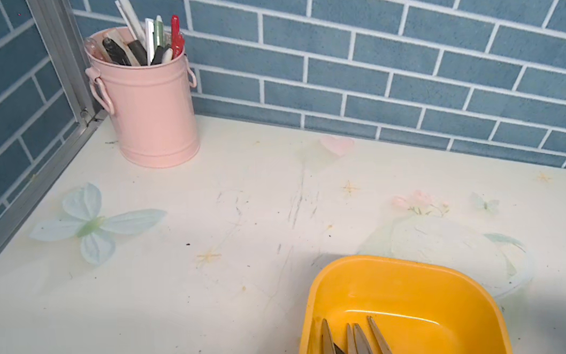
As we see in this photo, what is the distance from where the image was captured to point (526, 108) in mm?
525

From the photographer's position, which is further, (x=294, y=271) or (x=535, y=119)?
(x=535, y=119)

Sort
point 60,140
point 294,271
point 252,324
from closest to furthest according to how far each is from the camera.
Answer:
point 252,324, point 294,271, point 60,140

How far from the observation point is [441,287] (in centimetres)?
30.5

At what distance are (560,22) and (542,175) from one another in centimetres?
20.5

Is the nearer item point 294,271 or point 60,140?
point 294,271

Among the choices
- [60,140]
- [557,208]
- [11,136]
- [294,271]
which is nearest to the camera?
[294,271]

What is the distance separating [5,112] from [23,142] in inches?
1.51

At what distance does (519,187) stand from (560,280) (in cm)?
16.8

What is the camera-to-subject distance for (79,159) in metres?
0.510

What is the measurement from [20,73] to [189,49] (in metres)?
0.195

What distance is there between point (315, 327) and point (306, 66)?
1.214ft

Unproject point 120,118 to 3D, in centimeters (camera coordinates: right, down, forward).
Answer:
(-17.5, -5.6, 47.4)

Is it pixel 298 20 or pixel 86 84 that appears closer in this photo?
pixel 298 20

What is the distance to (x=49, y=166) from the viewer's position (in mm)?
507

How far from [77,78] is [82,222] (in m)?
0.252

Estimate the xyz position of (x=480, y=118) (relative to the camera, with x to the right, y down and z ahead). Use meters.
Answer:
(0.317, -0.089, 0.547)

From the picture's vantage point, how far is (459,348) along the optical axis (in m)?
0.294

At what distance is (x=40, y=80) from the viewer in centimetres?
57.3

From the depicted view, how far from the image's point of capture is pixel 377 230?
1.373 feet

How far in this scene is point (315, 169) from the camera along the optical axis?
0.502 meters

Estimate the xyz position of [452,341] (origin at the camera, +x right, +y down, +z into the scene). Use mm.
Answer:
(161, 147, 302)

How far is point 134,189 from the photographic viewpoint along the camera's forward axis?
0.468m
